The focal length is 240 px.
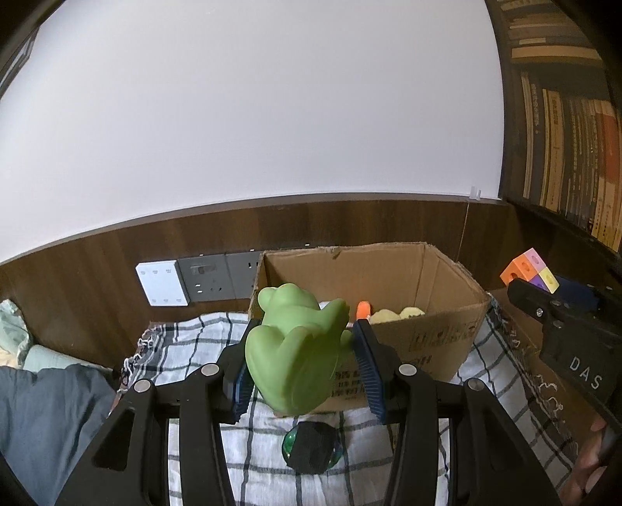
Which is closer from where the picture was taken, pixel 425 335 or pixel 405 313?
pixel 425 335

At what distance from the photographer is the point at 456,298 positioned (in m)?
0.24

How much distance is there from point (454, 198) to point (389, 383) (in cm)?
39.5

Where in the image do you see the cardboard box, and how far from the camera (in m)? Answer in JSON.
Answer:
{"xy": [427, 339], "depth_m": 0.190}

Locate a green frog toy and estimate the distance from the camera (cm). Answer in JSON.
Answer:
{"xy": [297, 346], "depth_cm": 7.5}

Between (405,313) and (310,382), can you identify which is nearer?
(310,382)

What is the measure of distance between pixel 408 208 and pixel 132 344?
656 millimetres

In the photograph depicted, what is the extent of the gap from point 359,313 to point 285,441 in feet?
0.66

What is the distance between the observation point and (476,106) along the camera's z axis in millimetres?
289

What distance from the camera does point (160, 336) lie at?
1.208ft

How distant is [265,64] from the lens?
0.26m

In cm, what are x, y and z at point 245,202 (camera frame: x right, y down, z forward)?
(-9.3, -9.3, 34.0)

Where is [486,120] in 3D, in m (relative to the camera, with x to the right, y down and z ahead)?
(0.349, -0.281, 0.302)

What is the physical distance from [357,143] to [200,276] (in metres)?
0.33

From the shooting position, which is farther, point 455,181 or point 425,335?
point 455,181

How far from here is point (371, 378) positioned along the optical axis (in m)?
0.08

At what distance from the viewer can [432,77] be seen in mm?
268

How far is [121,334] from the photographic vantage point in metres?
0.43

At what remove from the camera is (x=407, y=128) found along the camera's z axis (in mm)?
317
